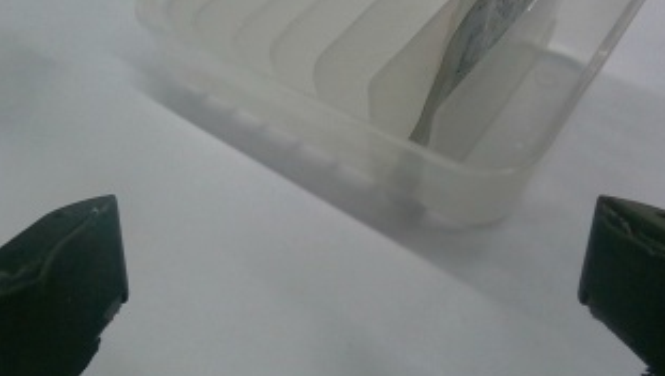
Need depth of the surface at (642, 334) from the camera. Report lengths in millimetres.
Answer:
77 millimetres
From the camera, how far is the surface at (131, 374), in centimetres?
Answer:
18.8 centimetres
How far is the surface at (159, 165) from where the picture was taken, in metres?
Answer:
0.251 metres
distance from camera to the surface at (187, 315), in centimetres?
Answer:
20.0 centimetres
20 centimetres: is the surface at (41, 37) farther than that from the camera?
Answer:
yes
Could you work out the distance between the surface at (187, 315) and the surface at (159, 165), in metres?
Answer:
0.091 metres
